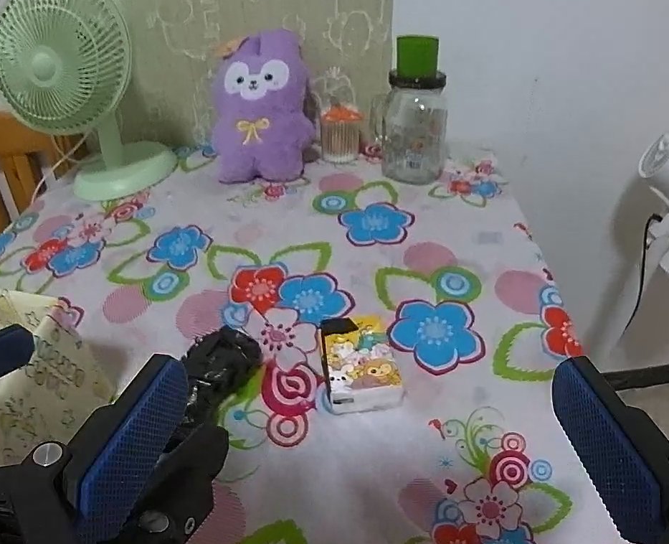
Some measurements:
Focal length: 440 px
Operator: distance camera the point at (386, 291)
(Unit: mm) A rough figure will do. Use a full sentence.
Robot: The z-distance from the camera to the point at (386, 291) is 399 millimeters.
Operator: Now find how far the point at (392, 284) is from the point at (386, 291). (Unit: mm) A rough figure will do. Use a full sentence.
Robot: Between the point at (386, 291) and the point at (392, 284), the distance is 10 millimeters.
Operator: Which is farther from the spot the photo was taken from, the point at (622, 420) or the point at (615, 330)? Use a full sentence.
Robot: In this photo, of the point at (622, 420) and the point at (615, 330), the more distant one is the point at (615, 330).
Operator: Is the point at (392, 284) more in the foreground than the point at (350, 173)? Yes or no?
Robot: Yes
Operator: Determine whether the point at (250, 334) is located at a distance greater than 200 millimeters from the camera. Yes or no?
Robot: Yes
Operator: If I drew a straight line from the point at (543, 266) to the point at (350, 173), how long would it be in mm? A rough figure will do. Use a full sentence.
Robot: The point at (350, 173) lies at a distance from the point at (543, 266) of about 287 millimeters.
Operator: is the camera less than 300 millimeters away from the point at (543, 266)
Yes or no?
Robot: No
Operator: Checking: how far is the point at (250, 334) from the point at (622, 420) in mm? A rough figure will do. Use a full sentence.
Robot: The point at (250, 334) and the point at (622, 420) are 318 millimeters apart.
